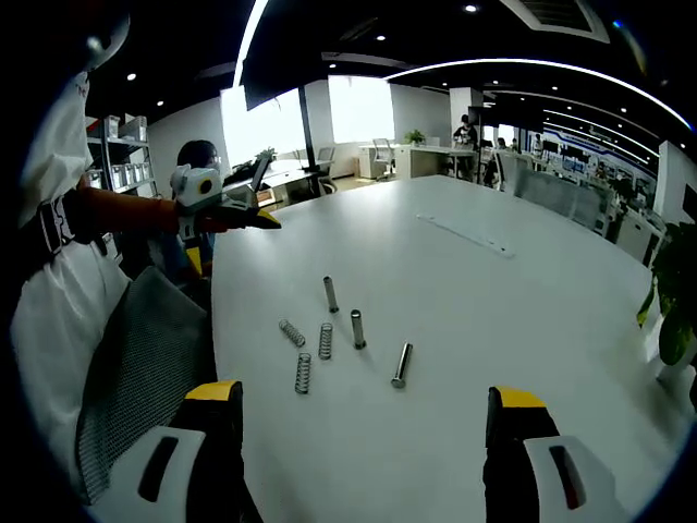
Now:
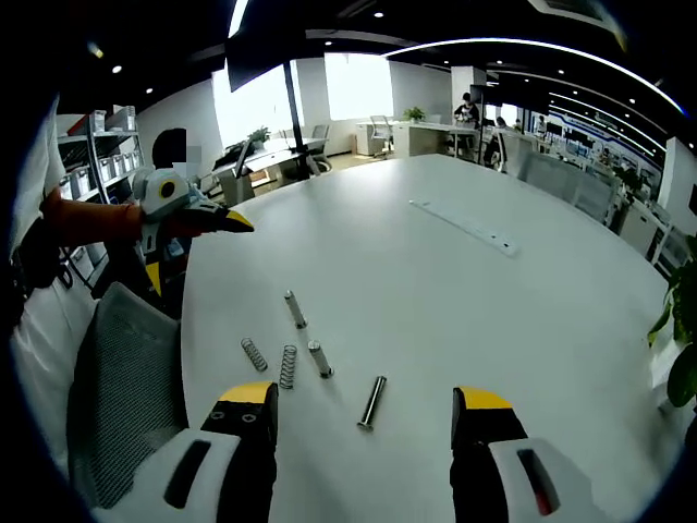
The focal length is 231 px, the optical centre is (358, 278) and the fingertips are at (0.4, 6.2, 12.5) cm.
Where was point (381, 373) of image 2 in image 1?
[408, 341]
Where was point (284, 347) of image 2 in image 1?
[322, 324]
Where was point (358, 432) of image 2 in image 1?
[392, 388]
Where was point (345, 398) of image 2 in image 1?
[378, 365]
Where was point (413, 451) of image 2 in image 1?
[440, 403]
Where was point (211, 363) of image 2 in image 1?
[248, 341]
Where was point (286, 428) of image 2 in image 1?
[325, 392]
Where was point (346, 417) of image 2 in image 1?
[380, 379]
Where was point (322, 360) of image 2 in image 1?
[359, 330]
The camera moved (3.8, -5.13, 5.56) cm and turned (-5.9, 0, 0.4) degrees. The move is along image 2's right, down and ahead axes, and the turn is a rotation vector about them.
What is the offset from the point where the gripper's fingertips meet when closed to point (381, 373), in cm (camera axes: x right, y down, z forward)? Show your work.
In image 1: (408, 341)
Lens distortion: small
Without the rotation = (408, 341) rotated by (5.9, 0, -0.4) degrees = (407, 316)
Parallax in y = 316 - 373 = -57 px
Pixels from centre = 316 - 278 = 38 px
Depth = (focal length * move down - pixels from centre * move ahead) / parallax = (231 * (-5.13) - 38 * 5.56) / (-57) = (-1185.03 - 211.28) / (-57) = -1396.31 / (-57) = 24.5 cm
Right of the camera ≈ 2.6 cm
Down from the camera ≈ 10.8 cm
From the fingertips = (right, down, depth) - fingertips = (2.6, 10.8, 24.5) - (0.4, 6.2, 12.5) = (2.2, 4.6, 12.0) cm
Between the fingers? no
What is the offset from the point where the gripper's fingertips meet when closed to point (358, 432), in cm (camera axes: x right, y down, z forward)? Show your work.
In image 1: (392, 388)
Lens distortion: too large to triangulate
Depth ≈ 18.9 cm
Right of the camera ≈ 0.0 cm
Down from the camera ≈ 14.8 cm
From the fingertips = (right, down, depth) - fingertips = (0.0, 14.8, 18.9) - (0.4, 6.2, 12.5) = (-0.4, 8.6, 6.4) cm
Between the fingers? no
